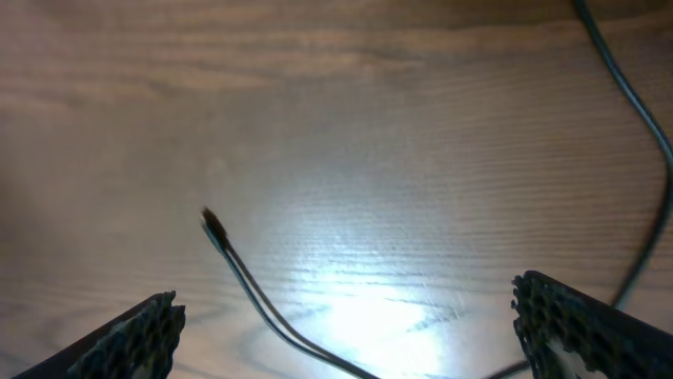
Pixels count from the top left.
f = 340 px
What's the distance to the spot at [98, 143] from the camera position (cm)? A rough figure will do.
28 cm.
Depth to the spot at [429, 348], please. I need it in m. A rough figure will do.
0.26 m.
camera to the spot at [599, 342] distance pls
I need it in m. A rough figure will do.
0.06 m.
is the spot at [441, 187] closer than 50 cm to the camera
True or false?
True.
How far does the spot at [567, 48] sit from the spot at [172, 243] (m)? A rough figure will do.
0.32 m.
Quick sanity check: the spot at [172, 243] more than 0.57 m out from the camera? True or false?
False.
